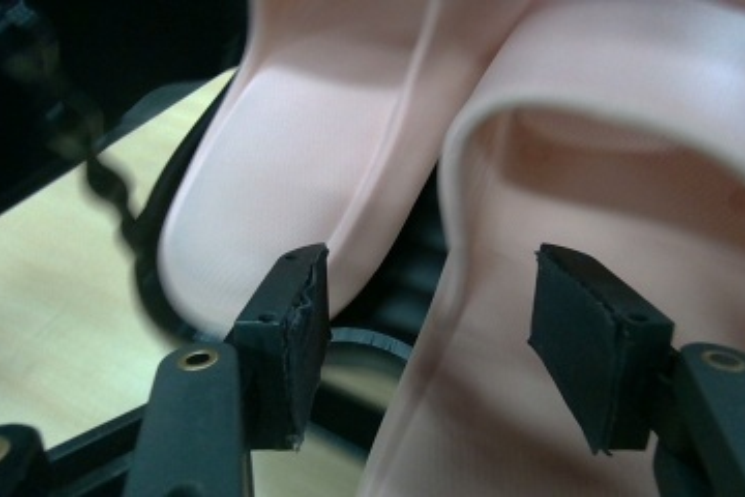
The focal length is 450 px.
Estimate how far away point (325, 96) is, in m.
0.18
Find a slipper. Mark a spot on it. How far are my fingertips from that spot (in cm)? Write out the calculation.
Where the fingertips would meet: at (430, 274), depth ≈ 11.2 cm
Slipper: at (361, 73), depth ≈ 18.7 cm
Ahead = object depth − fingertip depth = 18.7 − 11.2 = 7.5 cm
Right of the fingertips ≈ -2.3 cm
Down from the fingertips ≈ -7.9 cm
Total distance = √(ahead² + right² + down²) = √(7.5² + (-2.3)² + (-7.9)²) = 11.1 cm
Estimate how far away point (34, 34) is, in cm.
13.5
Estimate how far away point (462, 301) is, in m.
0.17
